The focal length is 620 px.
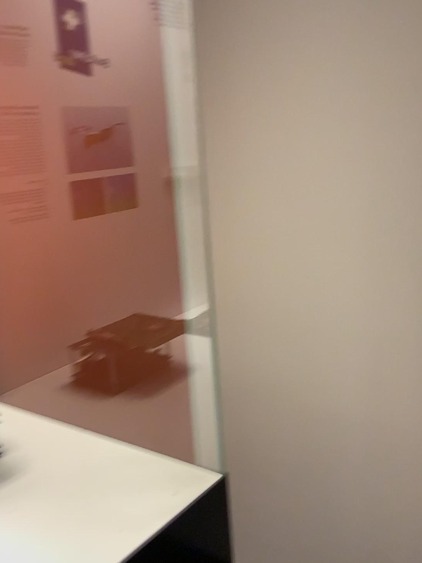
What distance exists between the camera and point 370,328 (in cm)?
150

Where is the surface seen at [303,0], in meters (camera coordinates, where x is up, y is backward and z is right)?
(0.66, -1.40, 0.22)

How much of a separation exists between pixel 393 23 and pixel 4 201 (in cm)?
91

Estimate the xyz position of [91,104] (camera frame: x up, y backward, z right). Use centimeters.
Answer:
(42, -146, -29)

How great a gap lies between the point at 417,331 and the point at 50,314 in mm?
848

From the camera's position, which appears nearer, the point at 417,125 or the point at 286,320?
the point at 417,125

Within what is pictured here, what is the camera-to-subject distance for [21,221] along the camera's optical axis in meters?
1.32

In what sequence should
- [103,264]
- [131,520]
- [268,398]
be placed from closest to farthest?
[131,520] → [103,264] → [268,398]

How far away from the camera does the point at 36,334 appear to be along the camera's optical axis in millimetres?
1381

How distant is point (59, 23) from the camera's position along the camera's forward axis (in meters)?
1.32

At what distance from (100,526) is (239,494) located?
1.15 meters

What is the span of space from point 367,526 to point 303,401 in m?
0.36

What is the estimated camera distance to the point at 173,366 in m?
1.39

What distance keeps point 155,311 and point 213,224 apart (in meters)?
0.29

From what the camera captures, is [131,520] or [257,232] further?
[257,232]

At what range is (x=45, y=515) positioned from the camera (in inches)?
33.3

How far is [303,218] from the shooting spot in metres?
1.54

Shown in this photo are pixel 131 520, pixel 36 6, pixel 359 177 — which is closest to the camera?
pixel 131 520

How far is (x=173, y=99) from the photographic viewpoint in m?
1.23

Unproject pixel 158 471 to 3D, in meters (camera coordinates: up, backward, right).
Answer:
(-0.28, -0.93, -0.08)

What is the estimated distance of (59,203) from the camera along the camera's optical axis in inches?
55.3

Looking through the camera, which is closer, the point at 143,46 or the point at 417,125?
the point at 417,125

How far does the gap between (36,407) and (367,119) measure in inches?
37.9
